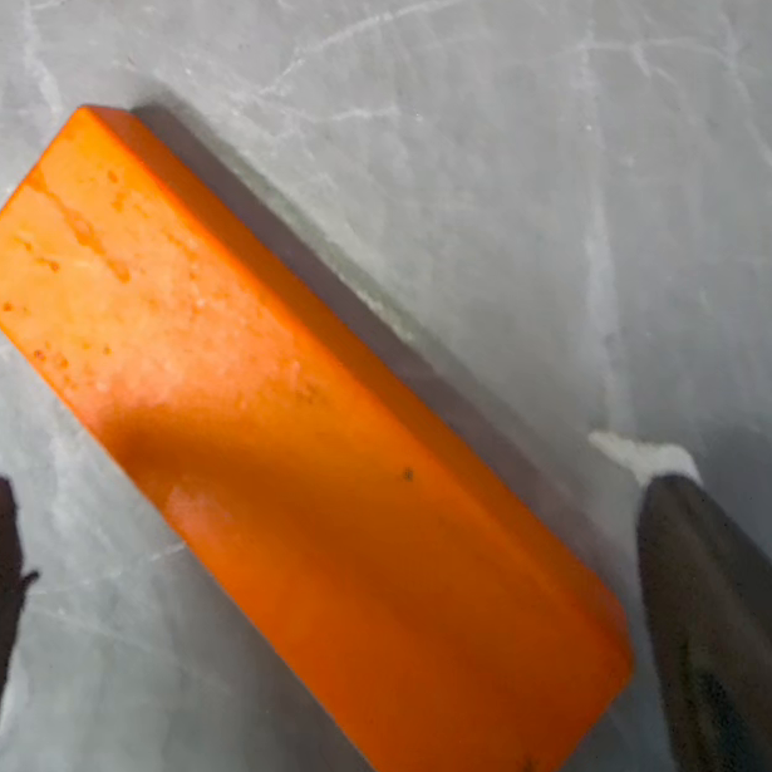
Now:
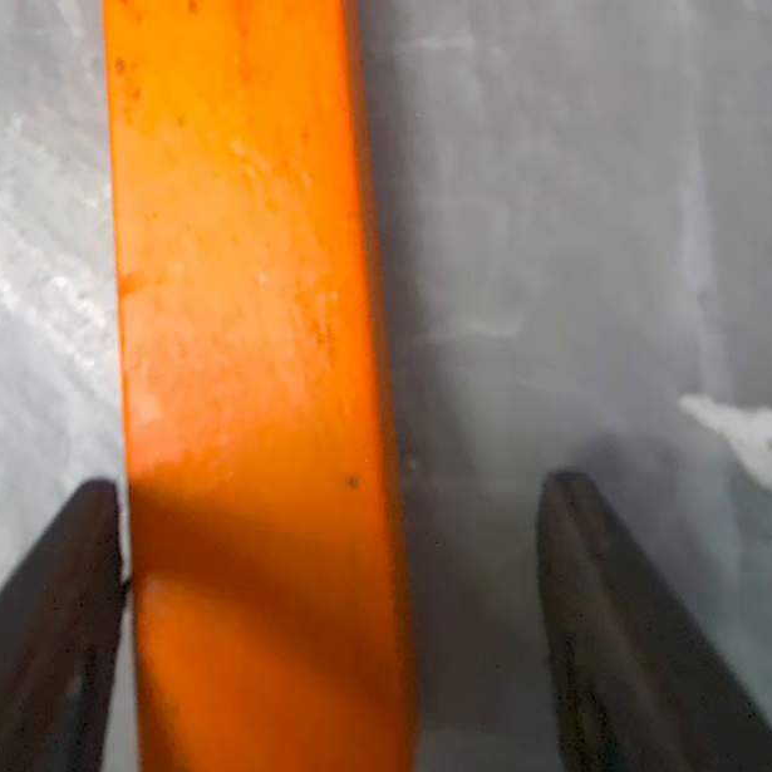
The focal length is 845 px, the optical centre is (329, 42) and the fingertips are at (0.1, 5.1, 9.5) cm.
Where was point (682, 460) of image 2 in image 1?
[592, 491]
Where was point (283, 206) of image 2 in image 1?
[216, 266]
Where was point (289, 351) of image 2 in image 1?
[230, 394]
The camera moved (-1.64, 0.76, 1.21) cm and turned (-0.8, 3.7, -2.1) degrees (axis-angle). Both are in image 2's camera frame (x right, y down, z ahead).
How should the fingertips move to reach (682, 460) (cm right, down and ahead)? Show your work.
Match in image 1: (592, 491)
Lens distortion: small
Without the rotation = (592, 491) rotated by (0.8, -3.7, 2.1) degrees = (516, 477)
Disparity in x = 516 - 682 = -166 px
Pixels from centre = 516 - 329 = 187 px
Depth = (focal length * move right - pixels from centre * move ahead) / disparity = (845 * (-1.64) - 187 * 1.21) / (-166) = (-1385.8 - 226.27) / (-166) = -1612.07 / (-166) = 9.7 cm
Right of the camera ~ 4.1 cm
Down from the camera ~ 4.5 cm
Offset = (right, down, depth) - fingertips = (4.1, 4.5, 9.7) - (0.1, 5.1, 9.5) = (4.0, -0.6, 0.2) cm
Between the fingers? maybe
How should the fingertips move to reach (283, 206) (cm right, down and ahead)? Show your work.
Match in image 1: (216, 266)
Lens distortion: small
Without the rotation = (216, 266) rotated by (0.8, -3.7, 2.1) degrees = (152, 251)
Disparity in x = 152 - 283 = -131 px
Pixels from centre = 152 - 329 = -177 px
Depth = (focal length * move right - pixels from centre * move ahead) / disparity = (845 * (-1.64) - (-177) * 1.21) / (-131) = (-1385.8 - (-214.17)) / (-131) = -1171.63 / (-131) = 8.9 cm
Right of the camera = (x - centre x) * depth / focal length = (283 - 329) * 8.9 / 845 = -0.5 cm
Down from the camera = (y - centre y) * depth / focal length = (206 - 42) * 8.9 / 845 = 1.7 cm
Offset = (right, down, depth) - fingertips = (-0.5, 1.7, 8.9) - (0.1, 5.1, 9.5) = (-0.6, -3.4, -0.6) cm
Between the fingers? no
